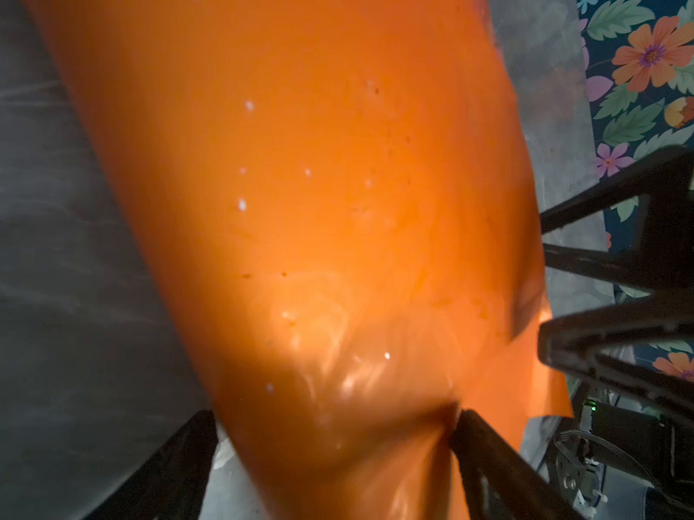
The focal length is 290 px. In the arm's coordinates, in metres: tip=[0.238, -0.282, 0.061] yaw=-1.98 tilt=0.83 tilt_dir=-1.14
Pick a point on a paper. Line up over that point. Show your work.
Paper: pixel (322, 223)
Going straight down, the gripper lands at: (272, 392)
Gap right in the picture ~ -0.027 m (measured parallel to the ground, though from here the point appears right of the landing spot)
Gap up in the picture ~ 0.054 m
Picture right, in the arm's axes = (cos(yaw), sin(yaw)) = (cos(-1.98), sin(-1.98)) = (-0.398, -0.917)
Picture up, in the arm's axes = (-sin(yaw), cos(yaw)) = (0.917, -0.398)
Move = gap right * picture right + gap up * picture up = -0.027 * (-0.398, -0.917) + 0.054 * (0.917, -0.398) = (0.060, 0.003) m
Target = tip + move = (0.238, -0.282) + (0.060, 0.003) = (0.298, -0.279) m
Length of the move = sqrt(0.060**2 + 0.003**2) = 0.060 m
Lined up already (within 0.02 m)? 0.060 >= 0.02, so no
